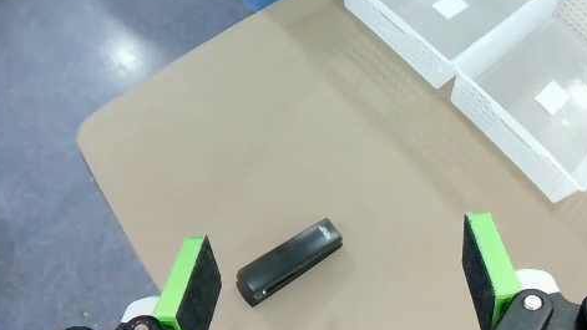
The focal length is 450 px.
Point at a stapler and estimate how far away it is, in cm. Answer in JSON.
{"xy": [289, 260], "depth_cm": 43.4}
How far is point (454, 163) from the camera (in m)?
0.532
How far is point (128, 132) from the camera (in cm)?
55.9
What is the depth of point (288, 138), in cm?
55.2
